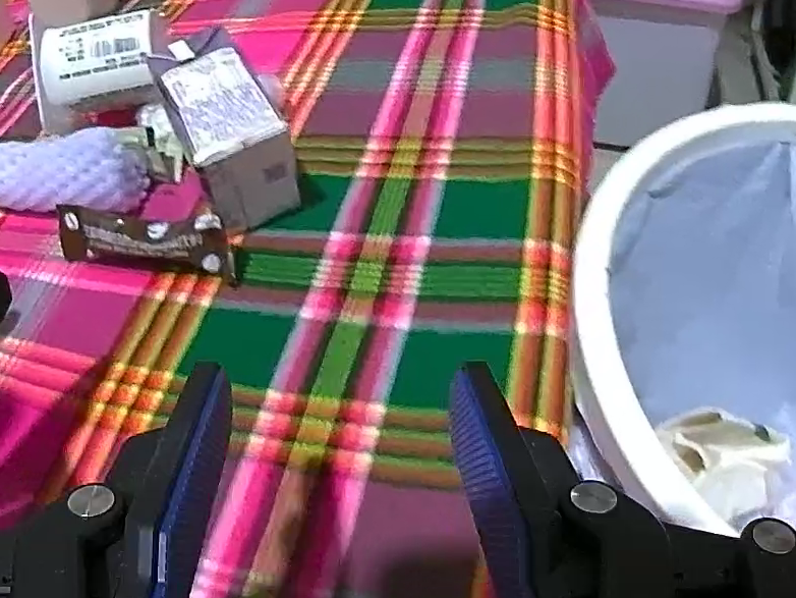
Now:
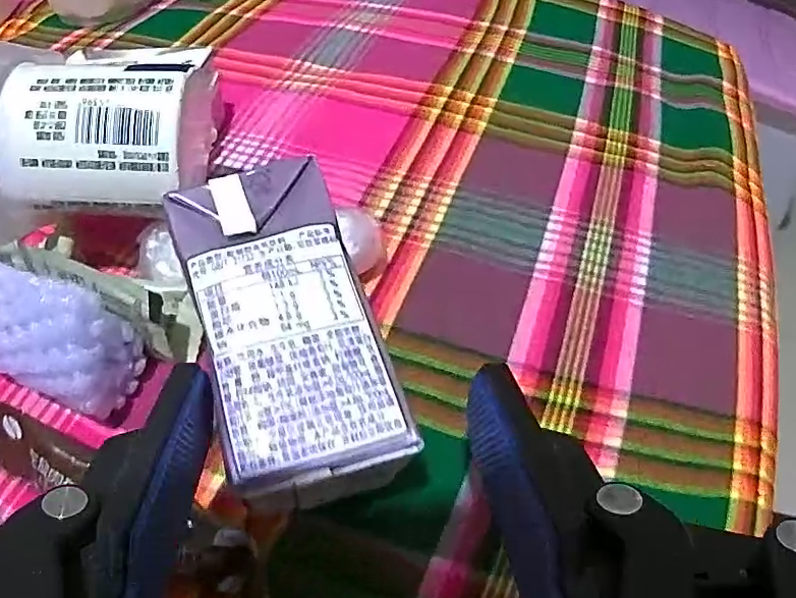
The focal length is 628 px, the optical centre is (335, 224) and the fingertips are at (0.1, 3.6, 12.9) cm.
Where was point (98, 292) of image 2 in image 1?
[116, 138]
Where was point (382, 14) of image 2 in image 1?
out of view
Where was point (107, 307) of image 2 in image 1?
[122, 145]
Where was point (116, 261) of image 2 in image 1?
[125, 126]
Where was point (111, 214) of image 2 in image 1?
[117, 105]
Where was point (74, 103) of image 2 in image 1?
[87, 37]
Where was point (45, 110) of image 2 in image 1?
[70, 45]
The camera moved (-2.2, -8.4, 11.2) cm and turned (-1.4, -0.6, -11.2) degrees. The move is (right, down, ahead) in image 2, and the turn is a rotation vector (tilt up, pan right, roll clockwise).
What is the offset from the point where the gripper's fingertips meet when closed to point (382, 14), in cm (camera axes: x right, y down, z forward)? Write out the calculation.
Match in image 1: out of view, so can't triangulate
Depth by eye ≈ 32.9 cm
Right of the camera ≈ 2.5 cm
Down from the camera ≈ -11.5 cm
From the fingertips = (right, down, depth) - fingertips = (2.5, -11.5, 32.9) - (0.1, 3.6, 12.9) = (2.4, -15.1, 20.0) cm
Between the fingers? no
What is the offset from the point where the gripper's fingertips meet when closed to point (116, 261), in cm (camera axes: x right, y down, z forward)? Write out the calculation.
Match in image 1: (125, 126)
Lens distortion: small
Corrected for the turn = (125, 126) rotated by (1.4, 0.6, 11.2) degrees = (156, 72)
Parallax in y = 72 - 261 = -189 px
Pixels from centre = 72 - 224 = -152 px
Depth = (focal length * move down - pixels from centre * move ahead) / parallax = (628 * (-8.4) - (-152) * 11.2) / (-189) = (-5275.2 - (-1702.4)) / (-189) = -3572.8 / (-189) = 18.9 cm
Right of the camera ≈ -6.9 cm
Down from the camera ≈ 1.2 cm
From the fingertips = (right, down, depth) - fingertips = (-6.9, 1.2, 18.9) - (0.1, 3.6, 12.9) = (-7.0, -2.4, 6.0) cm
Between the fingers? no
